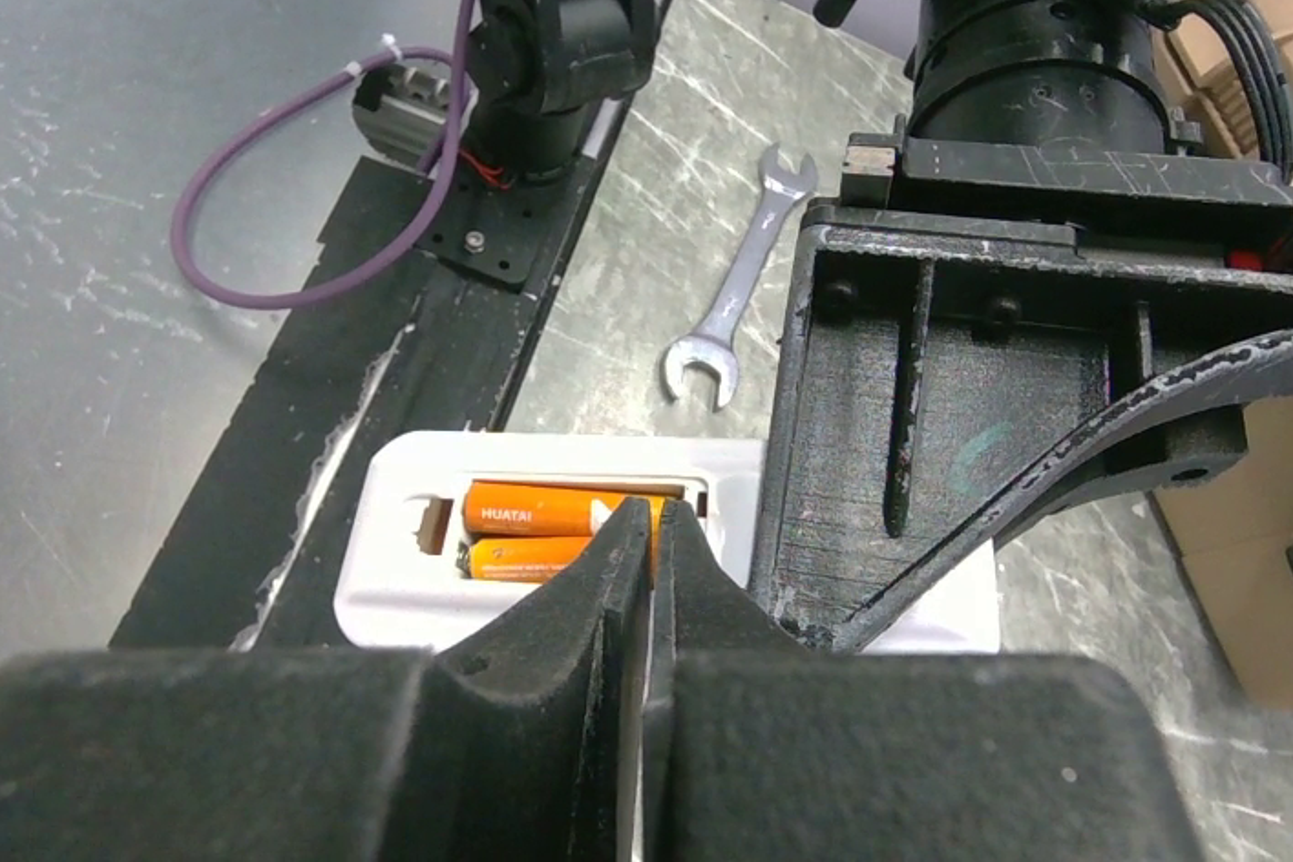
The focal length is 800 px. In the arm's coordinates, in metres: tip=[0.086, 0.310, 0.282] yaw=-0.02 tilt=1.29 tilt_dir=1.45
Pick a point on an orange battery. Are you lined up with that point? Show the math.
Orange battery: pixel (525, 559)
Spot straight below the gripper: (500, 664)
Offset right in the picture ≈ -0.021 m (measured in the arm's xy plane; from this camera angle, the point appears right of the landing spot)
Offset up in the picture ≈ -0.005 m (measured in the arm's xy plane; from this camera angle, the point appears above the landing spot)
Picture right, in the arm's axes = (cos(yaw), sin(yaw)) = (cos(-0.02), sin(-0.02)) = (1.000, -0.020)
Picture up, in the arm's axes = (-sin(yaw), cos(yaw)) = (0.020, 1.000)
Move = offset right × picture right + offset up × picture up = -0.021 × (1.000, -0.020) + (-0.005) × (0.020, 1.000) = (-0.021, -0.005) m
Goal = tip + move = (0.086, 0.310) + (-0.021, -0.005) = (0.065, 0.305) m
Distance to move = √((-0.021)² + (-0.005)²) = 0.022 m
Lined up (within 0.02 m)? 0.022 ≥ 0.02, so no
